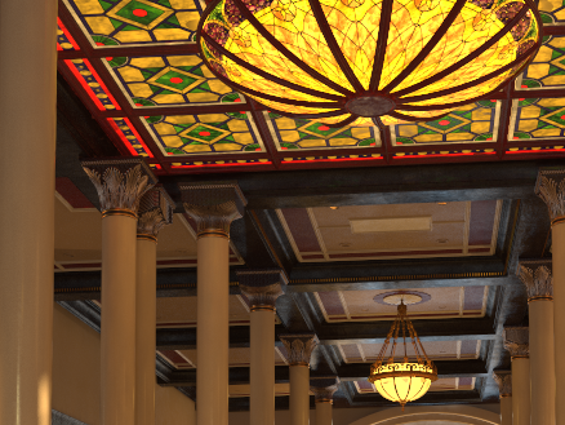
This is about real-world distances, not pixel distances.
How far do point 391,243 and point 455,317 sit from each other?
4.54 metres

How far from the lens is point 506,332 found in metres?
19.5

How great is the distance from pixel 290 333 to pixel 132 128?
834 centimetres

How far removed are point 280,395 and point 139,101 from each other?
1710 centimetres

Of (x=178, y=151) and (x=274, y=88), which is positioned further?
(x=178, y=151)

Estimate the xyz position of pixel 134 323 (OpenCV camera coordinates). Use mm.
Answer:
(-1547, 1155, 12010)

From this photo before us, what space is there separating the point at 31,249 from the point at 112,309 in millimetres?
4914

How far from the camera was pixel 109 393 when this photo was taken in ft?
38.2

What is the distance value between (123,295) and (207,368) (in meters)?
1.25

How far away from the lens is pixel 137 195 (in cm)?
1240

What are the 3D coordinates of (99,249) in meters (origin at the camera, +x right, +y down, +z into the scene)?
(-2.57, 0.55, 16.42)

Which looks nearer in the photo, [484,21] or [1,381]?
[1,381]

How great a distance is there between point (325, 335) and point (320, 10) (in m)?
11.8

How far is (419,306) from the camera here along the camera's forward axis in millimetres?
19483

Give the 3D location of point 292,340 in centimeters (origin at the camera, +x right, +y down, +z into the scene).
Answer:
(16, 221, 1999)

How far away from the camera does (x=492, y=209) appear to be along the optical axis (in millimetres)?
14720

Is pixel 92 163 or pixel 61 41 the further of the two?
pixel 92 163

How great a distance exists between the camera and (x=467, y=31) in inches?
376

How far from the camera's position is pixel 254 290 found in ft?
53.0

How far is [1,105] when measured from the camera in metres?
7.37

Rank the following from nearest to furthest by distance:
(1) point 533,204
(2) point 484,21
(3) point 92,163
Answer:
(2) point 484,21 < (3) point 92,163 < (1) point 533,204

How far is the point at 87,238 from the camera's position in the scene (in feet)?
52.2

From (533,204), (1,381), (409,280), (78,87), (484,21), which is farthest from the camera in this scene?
(409,280)
